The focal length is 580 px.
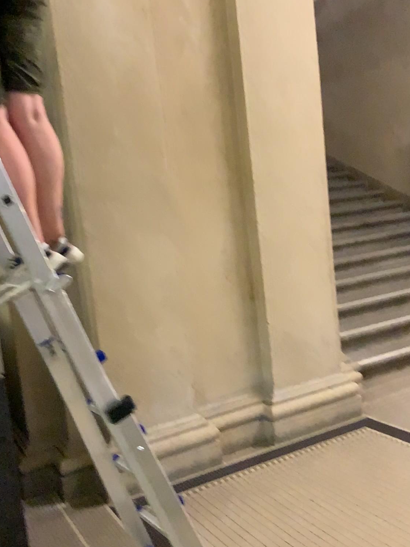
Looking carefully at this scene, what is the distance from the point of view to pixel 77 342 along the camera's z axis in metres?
1.80

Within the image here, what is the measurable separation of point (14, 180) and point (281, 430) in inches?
97.9

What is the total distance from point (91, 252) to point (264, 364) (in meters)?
1.38

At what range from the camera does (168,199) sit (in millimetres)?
3292

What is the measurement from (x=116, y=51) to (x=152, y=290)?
128cm

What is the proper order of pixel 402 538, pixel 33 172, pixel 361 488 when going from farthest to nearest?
pixel 361 488
pixel 402 538
pixel 33 172

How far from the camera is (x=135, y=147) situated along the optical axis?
3.13 m

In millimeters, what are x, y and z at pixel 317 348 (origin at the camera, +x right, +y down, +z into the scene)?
(731, 486, 3823)

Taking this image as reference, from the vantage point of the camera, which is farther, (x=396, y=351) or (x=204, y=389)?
(x=396, y=351)

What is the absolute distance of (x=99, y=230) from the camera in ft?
9.98

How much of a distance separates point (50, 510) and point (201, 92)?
2442 millimetres

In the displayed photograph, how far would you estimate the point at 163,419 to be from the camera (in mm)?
3298

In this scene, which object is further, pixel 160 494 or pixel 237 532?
pixel 237 532

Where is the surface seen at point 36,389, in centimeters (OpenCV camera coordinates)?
(-94, 65, 326)

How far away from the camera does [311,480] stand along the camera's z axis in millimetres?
3037

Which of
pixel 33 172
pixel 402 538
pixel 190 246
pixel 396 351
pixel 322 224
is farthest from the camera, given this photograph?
pixel 396 351

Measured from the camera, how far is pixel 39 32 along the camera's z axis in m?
1.73

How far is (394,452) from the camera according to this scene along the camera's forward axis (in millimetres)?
3272

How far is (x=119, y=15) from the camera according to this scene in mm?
3061

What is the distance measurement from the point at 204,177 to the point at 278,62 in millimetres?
839

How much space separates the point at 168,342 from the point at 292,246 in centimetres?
100

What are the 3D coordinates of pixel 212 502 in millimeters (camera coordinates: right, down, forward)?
(38, 1135, 2895)
